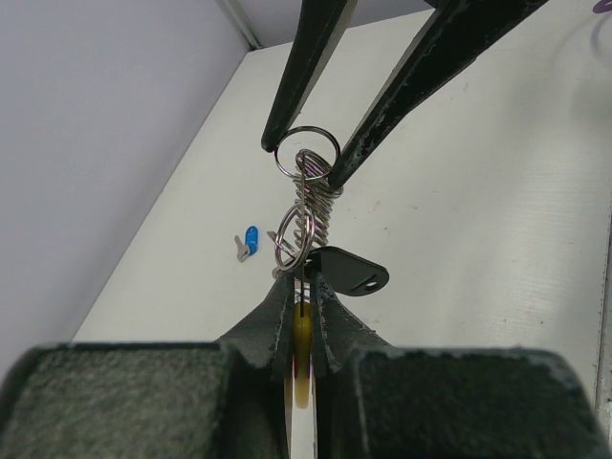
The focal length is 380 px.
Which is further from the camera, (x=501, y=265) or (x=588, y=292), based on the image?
(x=501, y=265)

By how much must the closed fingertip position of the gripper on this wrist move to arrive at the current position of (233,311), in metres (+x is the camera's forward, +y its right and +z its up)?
(0.347, -0.096, -0.085)

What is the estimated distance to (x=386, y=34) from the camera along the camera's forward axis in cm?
65.4

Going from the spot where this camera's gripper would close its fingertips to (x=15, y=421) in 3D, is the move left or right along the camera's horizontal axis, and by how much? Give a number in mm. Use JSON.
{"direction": "left", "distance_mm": 24}

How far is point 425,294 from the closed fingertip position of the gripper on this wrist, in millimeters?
272

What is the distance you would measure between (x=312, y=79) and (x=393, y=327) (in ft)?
1.04

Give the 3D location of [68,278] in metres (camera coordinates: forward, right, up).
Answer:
(0.636, -0.408, -0.078)

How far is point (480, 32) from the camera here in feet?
0.29

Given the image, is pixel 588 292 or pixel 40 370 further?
pixel 588 292

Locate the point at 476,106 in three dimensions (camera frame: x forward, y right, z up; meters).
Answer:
(0.482, 0.220, 0.164)

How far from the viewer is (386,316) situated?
0.40m

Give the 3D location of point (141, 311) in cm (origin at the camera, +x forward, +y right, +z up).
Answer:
(58.6, -26.0, -12.2)

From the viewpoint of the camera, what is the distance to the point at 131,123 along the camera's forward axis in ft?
2.30

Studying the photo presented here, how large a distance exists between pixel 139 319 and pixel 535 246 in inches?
21.31

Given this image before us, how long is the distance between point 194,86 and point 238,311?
54.3 cm

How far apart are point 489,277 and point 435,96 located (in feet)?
0.94

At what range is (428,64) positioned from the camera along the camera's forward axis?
0.316 ft

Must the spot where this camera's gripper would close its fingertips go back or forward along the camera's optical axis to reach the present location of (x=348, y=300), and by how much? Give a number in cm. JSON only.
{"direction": "forward", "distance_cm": 27.7}

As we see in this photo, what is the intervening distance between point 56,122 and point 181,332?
399 mm

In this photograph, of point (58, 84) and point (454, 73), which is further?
point (58, 84)

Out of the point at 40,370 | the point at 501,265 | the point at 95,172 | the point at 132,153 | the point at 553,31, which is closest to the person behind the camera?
the point at 40,370

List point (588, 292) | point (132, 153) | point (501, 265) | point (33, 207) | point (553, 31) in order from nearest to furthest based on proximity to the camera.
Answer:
point (588, 292)
point (501, 265)
point (553, 31)
point (33, 207)
point (132, 153)

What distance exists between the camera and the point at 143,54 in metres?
0.71

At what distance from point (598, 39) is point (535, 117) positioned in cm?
12.9

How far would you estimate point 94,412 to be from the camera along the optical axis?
0.101ft

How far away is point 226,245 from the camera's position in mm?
571

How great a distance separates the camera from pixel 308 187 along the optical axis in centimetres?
14.5
